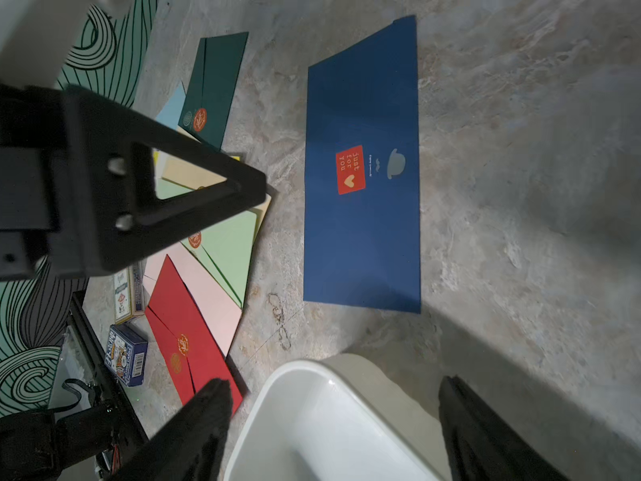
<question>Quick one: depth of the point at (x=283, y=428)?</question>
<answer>~23 cm</answer>
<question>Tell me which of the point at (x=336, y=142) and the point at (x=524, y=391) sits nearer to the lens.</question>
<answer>the point at (x=524, y=391)</answer>
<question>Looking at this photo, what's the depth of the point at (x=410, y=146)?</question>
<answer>~20 cm</answer>
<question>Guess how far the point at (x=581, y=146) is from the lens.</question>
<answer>~15 cm</answer>
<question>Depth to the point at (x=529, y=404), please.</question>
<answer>~16 cm</answer>
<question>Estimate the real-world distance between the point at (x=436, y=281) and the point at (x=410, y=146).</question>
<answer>~10 cm</answer>
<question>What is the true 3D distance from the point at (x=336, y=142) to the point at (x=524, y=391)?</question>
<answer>~21 cm</answer>
